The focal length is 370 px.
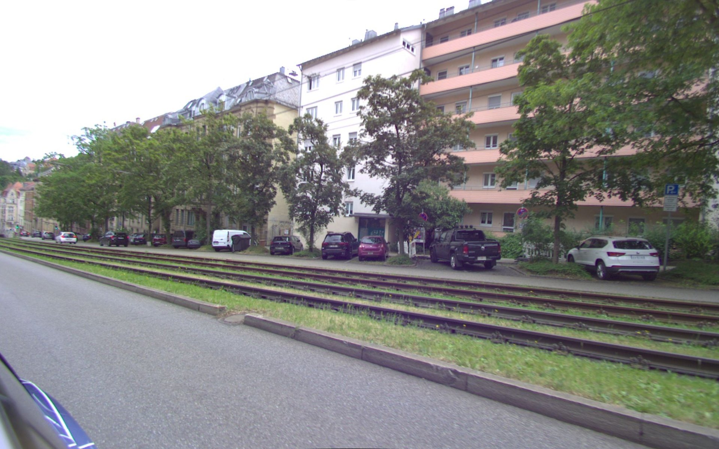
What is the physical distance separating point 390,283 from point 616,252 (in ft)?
30.4

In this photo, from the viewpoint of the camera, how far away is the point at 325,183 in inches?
1066

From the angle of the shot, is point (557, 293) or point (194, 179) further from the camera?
point (194, 179)

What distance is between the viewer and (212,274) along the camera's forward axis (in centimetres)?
1244

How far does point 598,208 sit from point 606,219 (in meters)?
0.76

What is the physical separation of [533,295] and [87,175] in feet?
183

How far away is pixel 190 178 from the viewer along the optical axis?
107 feet

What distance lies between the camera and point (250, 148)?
2664cm

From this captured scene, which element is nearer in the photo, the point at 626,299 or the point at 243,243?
the point at 626,299

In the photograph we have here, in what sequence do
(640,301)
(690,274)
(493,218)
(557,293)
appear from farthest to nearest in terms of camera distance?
(493,218), (690,274), (557,293), (640,301)

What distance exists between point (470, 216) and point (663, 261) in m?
15.4

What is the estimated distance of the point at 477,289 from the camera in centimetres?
839

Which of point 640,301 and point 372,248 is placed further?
point 372,248

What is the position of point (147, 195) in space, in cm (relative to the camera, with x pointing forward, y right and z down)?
(4288, -2371, -309)

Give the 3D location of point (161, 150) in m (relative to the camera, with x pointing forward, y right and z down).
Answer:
(37.57, -19.32, -7.08)

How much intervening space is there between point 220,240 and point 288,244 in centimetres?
798

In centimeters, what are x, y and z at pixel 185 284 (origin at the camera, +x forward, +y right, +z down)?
(1042, -471, 167)

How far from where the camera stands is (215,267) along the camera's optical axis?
49.6 ft

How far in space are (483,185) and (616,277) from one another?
14.9 meters

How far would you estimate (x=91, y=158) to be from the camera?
172ft

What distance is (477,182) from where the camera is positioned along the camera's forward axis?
91.2 feet

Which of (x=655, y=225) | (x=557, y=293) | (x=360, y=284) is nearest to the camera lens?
(x=557, y=293)

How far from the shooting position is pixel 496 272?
15275 millimetres
